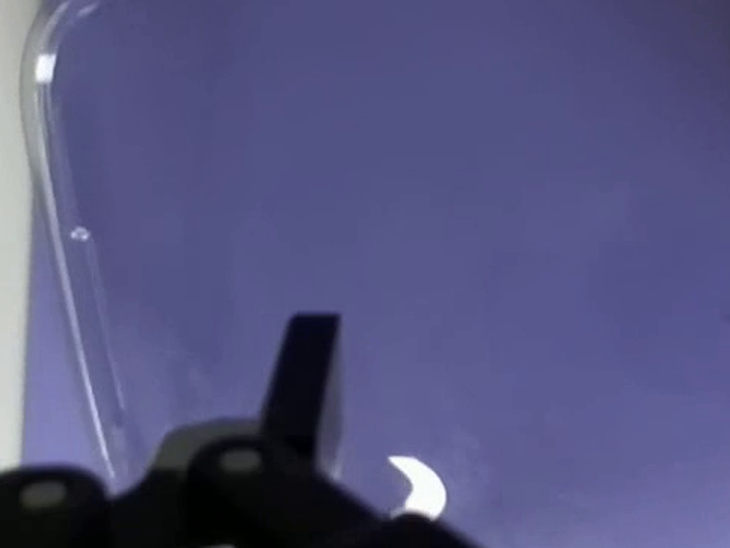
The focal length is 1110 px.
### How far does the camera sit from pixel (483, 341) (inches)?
8.3 in or so.

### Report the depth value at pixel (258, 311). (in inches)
It's 9.4 in away.

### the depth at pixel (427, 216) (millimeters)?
It's 216 mm away.

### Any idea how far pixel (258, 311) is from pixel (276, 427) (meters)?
Close to 0.113 m.

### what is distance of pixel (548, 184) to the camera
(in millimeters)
Approximately 202 mm.

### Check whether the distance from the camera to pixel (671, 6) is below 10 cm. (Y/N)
N.

